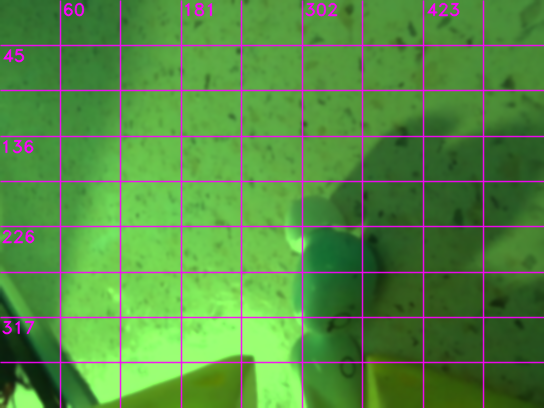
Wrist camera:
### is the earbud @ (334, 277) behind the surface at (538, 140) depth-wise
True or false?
true

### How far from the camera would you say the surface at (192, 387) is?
About 7.7 cm.

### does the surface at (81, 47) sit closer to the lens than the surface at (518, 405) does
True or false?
false

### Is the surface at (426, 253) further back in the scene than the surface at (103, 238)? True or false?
false

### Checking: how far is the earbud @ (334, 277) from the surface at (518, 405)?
Best guess: 3.5 cm.

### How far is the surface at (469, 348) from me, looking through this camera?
Estimated at 8.1 cm.

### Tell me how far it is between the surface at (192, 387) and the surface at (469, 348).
Looks like 4.8 cm.

